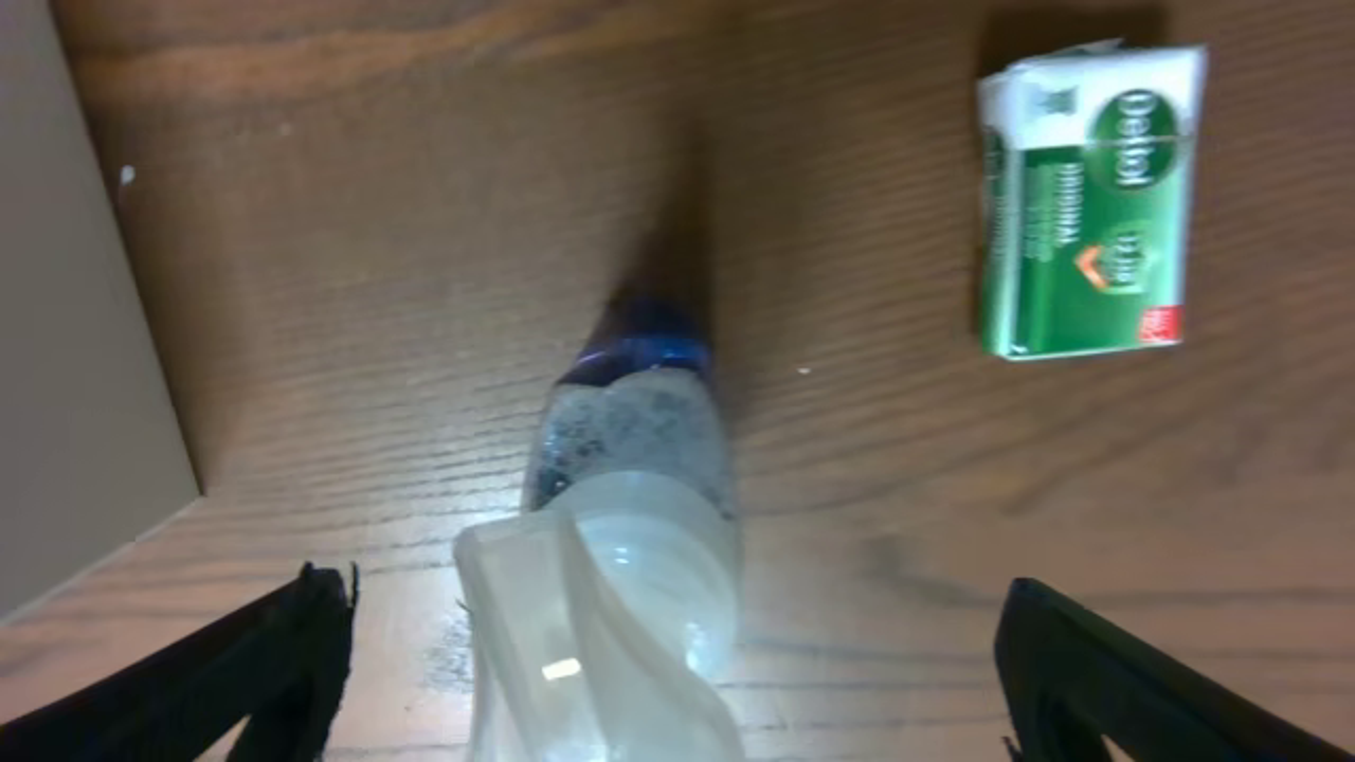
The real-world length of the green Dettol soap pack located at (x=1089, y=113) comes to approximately 3.5 in.
